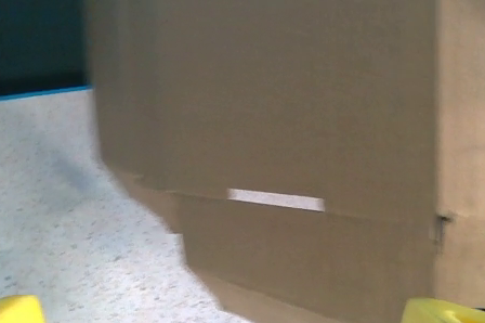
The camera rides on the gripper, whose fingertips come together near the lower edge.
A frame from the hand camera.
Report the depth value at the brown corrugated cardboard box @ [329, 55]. The camera is 17.1 centimeters from the brown corrugated cardboard box.
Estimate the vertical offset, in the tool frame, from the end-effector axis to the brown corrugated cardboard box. The brown corrugated cardboard box is 3.4 centimeters up.
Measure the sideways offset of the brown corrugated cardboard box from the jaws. For the brown corrugated cardboard box: 4.3 centimeters right.
